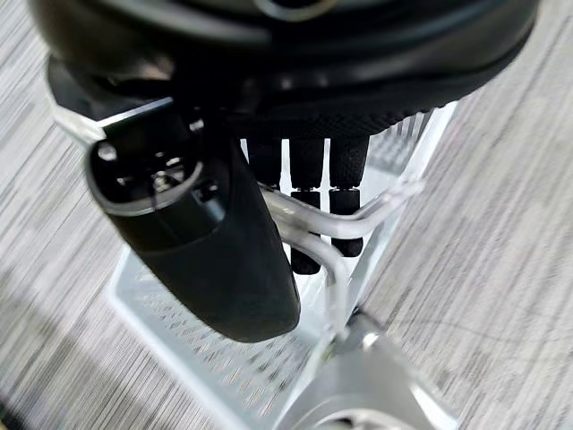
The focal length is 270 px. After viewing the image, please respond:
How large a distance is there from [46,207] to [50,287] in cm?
22.4

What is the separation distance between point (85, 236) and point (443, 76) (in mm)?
867

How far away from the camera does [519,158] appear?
580mm

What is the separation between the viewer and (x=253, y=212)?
2.48 inches

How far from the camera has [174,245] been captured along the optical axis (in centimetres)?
5.7

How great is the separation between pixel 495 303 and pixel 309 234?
610 millimetres

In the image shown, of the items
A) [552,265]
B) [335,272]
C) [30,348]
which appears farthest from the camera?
[30,348]

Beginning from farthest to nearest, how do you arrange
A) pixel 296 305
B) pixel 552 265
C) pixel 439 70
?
1. pixel 552 265
2. pixel 296 305
3. pixel 439 70

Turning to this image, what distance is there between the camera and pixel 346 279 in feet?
0.406

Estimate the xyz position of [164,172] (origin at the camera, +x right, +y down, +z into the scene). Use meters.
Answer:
(-0.025, -0.010, 0.056)

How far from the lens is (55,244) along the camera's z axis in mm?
720

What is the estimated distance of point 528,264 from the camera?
0.538 meters

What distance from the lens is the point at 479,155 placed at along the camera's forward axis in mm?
594

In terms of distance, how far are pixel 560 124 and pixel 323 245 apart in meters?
0.783

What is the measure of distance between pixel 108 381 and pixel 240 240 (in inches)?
30.63

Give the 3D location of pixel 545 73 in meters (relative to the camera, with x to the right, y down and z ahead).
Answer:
(0.594, -0.343, 0.606)

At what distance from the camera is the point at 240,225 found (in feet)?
0.198

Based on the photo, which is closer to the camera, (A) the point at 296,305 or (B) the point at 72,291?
(A) the point at 296,305

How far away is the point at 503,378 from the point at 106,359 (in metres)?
0.846

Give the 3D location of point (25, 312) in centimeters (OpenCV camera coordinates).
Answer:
(-67.1, 23.0, 68.9)

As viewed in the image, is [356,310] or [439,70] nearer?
[439,70]

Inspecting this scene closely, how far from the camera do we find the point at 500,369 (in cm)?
51.0
